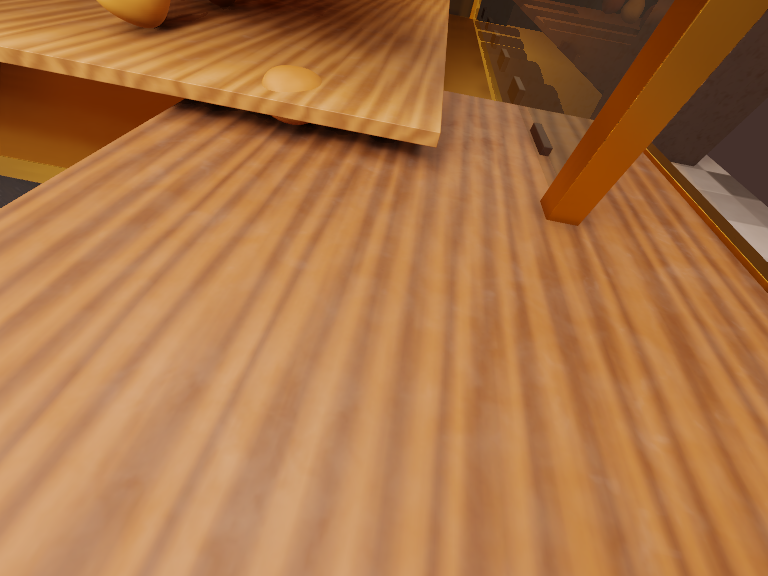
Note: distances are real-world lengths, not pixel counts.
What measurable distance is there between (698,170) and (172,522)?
4903 millimetres

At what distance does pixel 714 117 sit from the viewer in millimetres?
2747

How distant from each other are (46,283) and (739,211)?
14.662ft

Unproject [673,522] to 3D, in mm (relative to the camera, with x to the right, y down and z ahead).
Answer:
(256, 208, 242)

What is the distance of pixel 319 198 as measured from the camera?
45.7 cm

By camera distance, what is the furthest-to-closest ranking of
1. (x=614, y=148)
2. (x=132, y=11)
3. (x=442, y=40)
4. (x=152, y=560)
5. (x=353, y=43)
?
(x=442, y=40)
(x=353, y=43)
(x=132, y=11)
(x=614, y=148)
(x=152, y=560)

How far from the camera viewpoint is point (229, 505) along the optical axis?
214 millimetres

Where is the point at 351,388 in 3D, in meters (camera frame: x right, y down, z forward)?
(-0.033, 0.102, 0.278)

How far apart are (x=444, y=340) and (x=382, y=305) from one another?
8.6 centimetres

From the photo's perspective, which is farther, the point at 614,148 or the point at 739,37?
the point at 614,148

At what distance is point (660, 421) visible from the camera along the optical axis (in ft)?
0.969

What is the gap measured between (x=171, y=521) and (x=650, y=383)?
49.2 cm

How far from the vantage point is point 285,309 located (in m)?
0.324

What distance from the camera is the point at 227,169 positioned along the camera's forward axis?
1.559ft

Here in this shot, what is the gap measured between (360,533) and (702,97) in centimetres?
443.7

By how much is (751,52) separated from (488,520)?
4379 millimetres

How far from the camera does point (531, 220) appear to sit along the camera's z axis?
490 millimetres

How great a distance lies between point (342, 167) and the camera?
521 millimetres

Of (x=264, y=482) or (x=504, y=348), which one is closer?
(x=264, y=482)

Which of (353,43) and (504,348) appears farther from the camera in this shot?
(353,43)

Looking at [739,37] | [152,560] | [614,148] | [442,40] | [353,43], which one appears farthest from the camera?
[442,40]

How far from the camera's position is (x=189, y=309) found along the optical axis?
1.015 ft

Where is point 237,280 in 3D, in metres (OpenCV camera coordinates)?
(-0.183, -0.009, 0.340)
